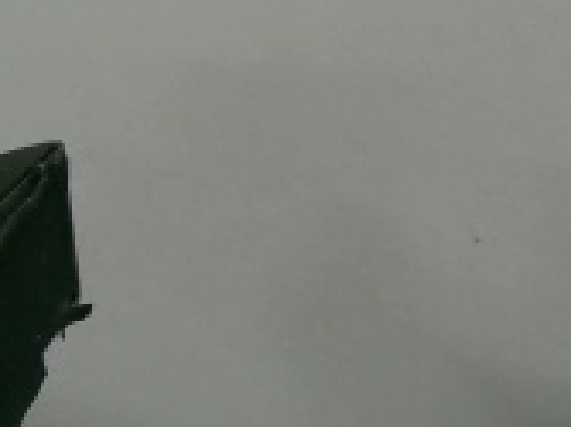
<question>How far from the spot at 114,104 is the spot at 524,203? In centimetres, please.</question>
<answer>9.7 cm</answer>
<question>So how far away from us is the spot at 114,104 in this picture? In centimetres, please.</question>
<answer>17.8 cm</answer>
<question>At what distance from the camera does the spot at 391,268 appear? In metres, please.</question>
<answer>0.151 m</answer>
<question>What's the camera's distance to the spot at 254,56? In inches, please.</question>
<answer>7.2 in</answer>
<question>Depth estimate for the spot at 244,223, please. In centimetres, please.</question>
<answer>15.8 cm</answer>
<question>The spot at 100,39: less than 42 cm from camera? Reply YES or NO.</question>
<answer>YES</answer>
